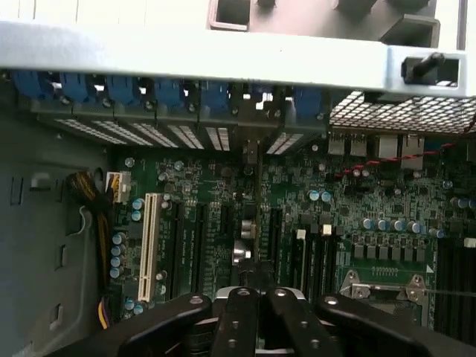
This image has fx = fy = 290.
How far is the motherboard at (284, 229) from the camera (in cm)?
24.4
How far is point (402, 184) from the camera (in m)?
0.247
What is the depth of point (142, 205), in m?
0.238
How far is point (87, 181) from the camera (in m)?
0.180
